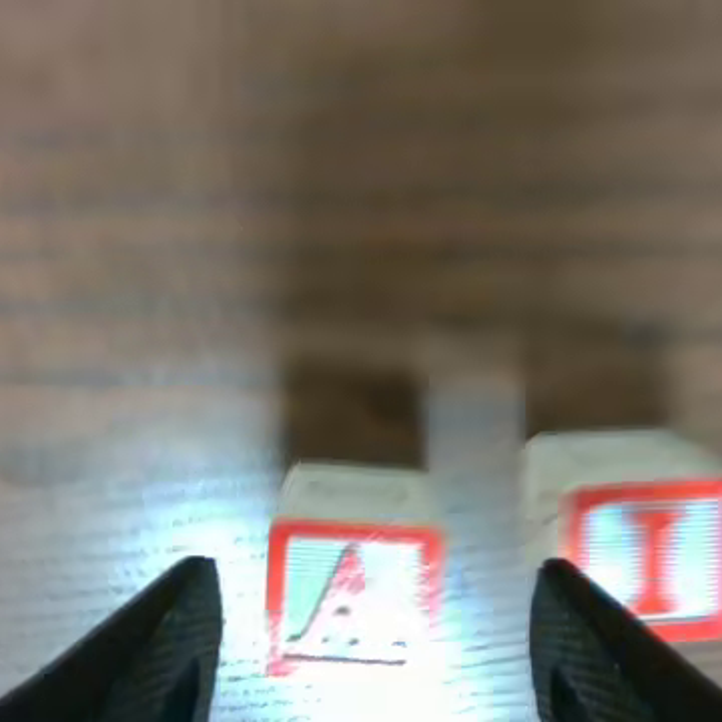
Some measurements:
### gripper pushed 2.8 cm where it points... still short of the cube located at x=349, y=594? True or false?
false

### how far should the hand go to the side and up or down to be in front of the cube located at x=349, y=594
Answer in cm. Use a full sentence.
To center the cube located at x=349, y=594 on the tool axis, the gripper moves 0.3 cm left and 1.3 cm down.

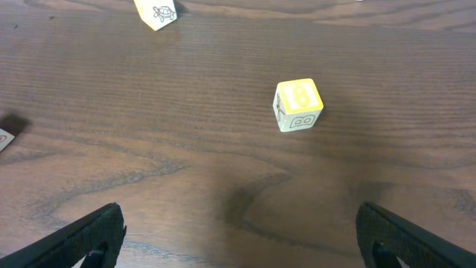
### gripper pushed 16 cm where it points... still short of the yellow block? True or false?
false

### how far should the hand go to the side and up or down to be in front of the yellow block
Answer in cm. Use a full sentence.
To center the yellow block on the tool axis, the gripper moves 4.7 cm right and 1.4 cm up.

